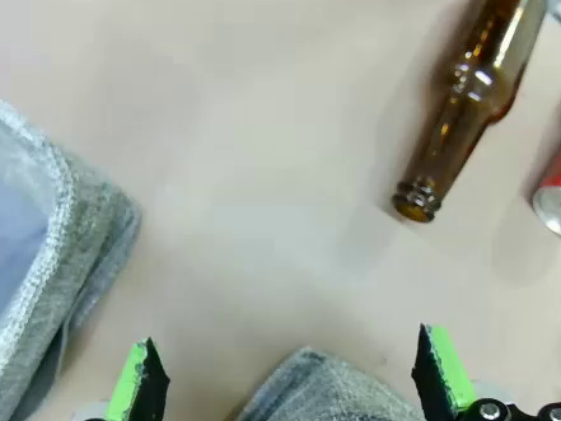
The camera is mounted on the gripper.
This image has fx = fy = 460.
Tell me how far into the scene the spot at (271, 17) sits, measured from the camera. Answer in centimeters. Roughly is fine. 28 centimeters
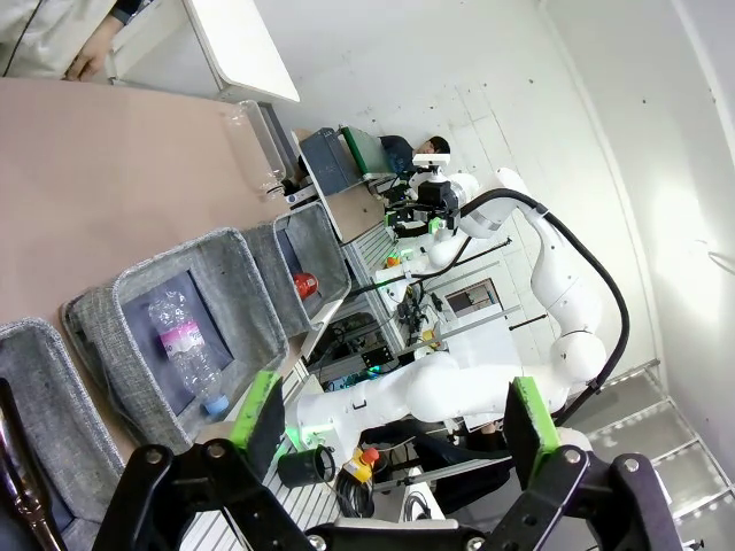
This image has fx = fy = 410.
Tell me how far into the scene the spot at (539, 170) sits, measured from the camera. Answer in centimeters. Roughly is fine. 358 centimeters
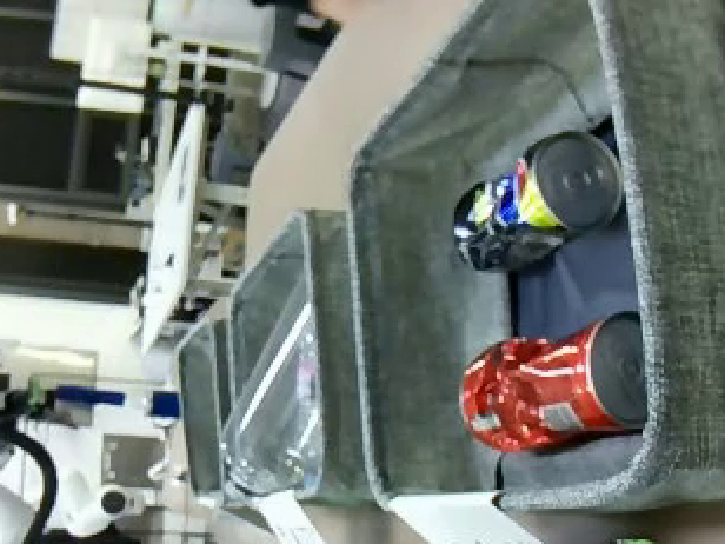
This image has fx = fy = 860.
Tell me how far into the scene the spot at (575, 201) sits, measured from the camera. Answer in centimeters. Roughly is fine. 43 centimeters
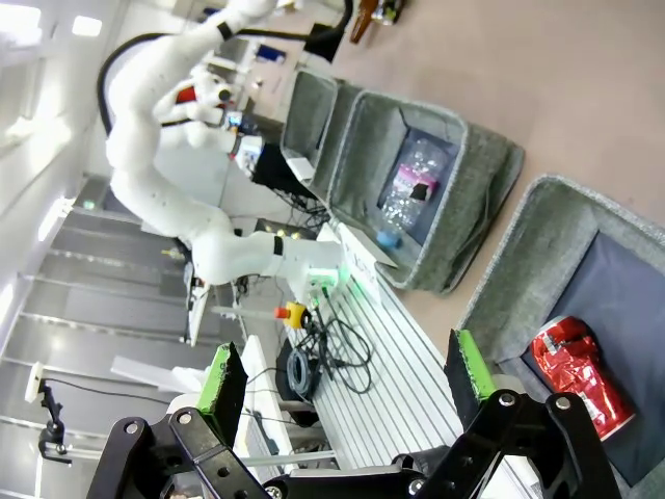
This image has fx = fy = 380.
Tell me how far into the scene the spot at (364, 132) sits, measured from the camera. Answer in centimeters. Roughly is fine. 65 centimeters
